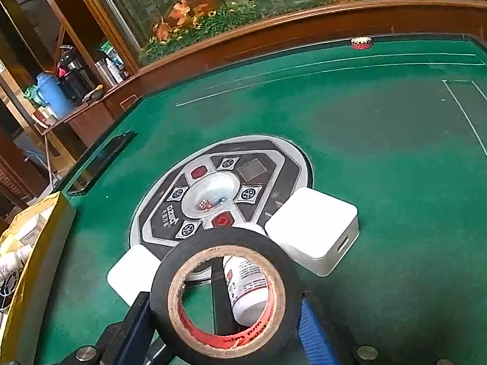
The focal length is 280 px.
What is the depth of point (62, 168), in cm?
210.4
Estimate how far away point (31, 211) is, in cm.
37.6
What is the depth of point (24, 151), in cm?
295.3
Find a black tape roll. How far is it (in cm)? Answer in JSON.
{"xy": [239, 351], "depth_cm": 10.8}
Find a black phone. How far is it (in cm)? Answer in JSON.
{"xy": [98, 165], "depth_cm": 45.9}
